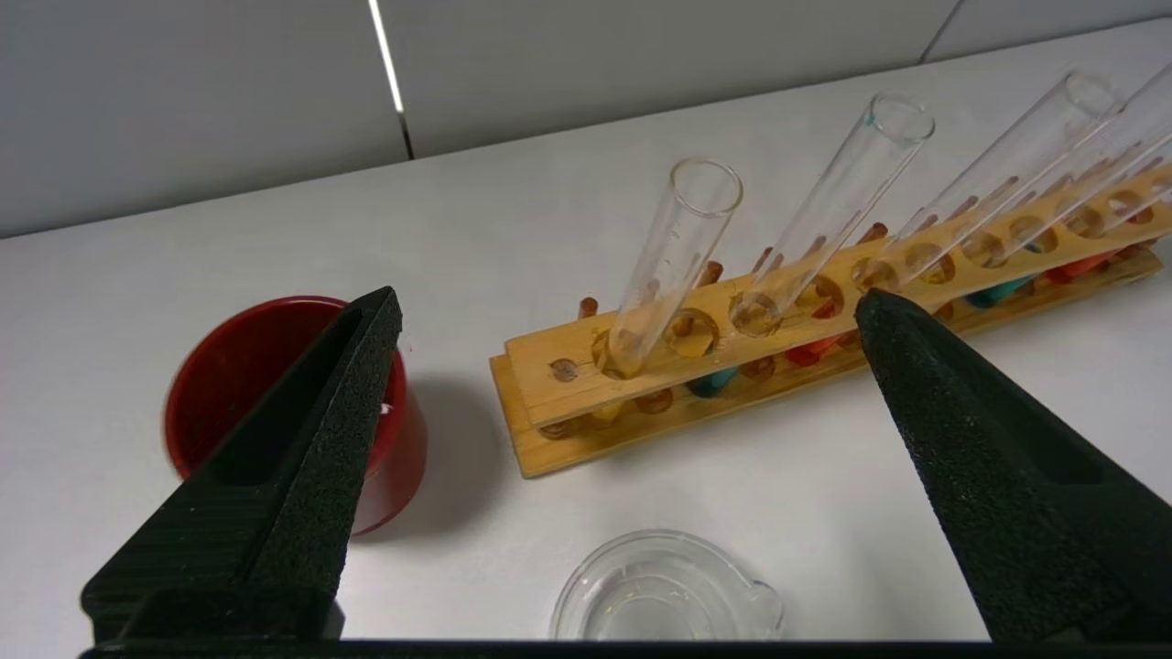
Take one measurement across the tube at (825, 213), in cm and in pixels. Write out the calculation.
Physical size ≈ 1.8 cm
Opposite edges: (805, 197), (850, 233)
Size in pixels = sqrt((850 - 805)^2 + (233 - 197)^2) = 58 px
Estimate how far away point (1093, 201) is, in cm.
28.6
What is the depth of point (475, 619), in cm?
26.4
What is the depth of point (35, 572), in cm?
26.4
